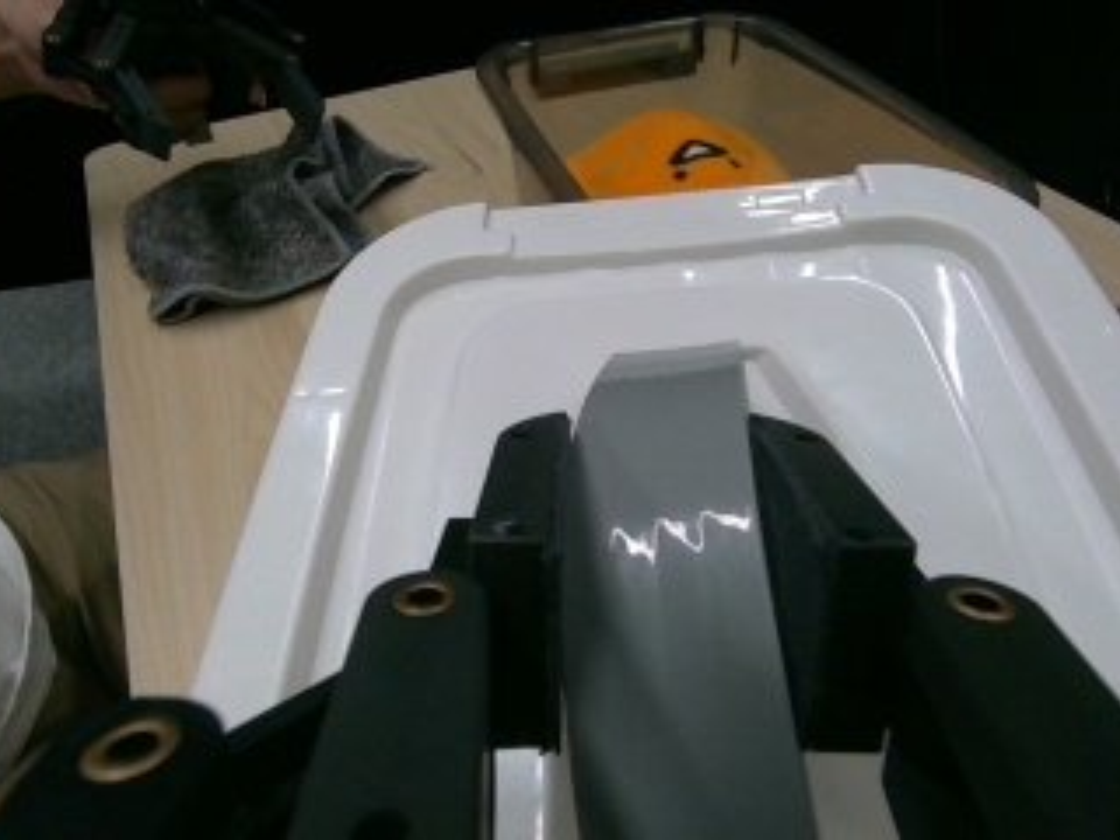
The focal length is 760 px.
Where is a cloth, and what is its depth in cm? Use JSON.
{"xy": [243, 232], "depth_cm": 46.4}
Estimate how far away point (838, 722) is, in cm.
7.4
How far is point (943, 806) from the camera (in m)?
0.062
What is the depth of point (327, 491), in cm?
13.0
